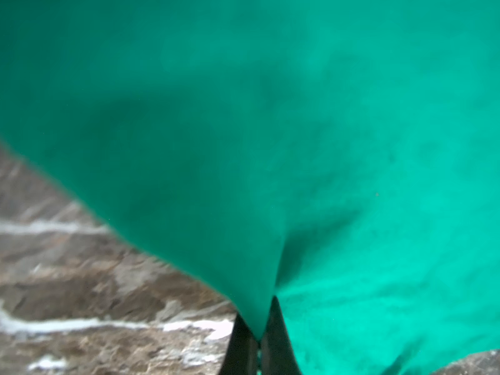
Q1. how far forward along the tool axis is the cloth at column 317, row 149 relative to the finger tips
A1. Roughly 0.6 centimeters

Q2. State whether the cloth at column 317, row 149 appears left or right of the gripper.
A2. Right

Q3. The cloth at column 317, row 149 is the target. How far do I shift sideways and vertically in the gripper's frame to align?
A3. Right: 2.0 centimeters, up: 6.7 centimeters

